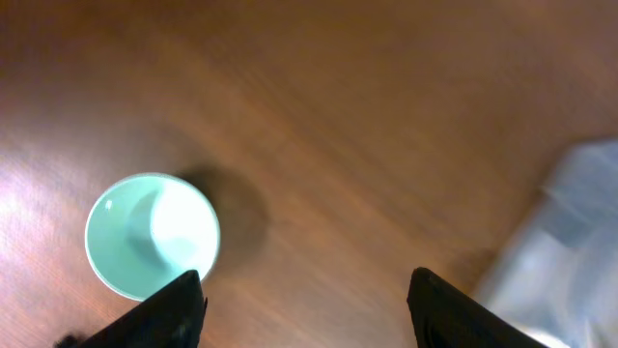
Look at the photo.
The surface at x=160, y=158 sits 33.5 cm from the camera.
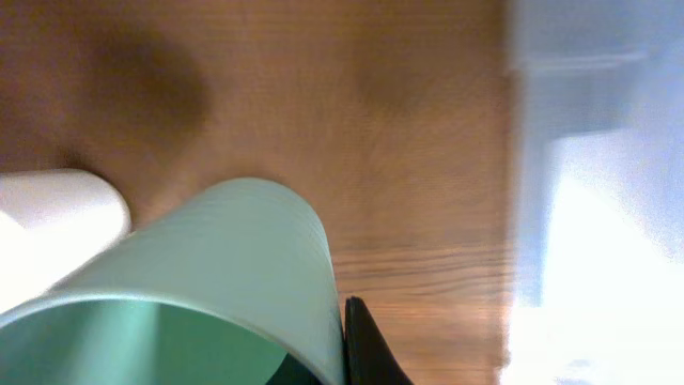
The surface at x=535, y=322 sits 24.0 cm from the camera.
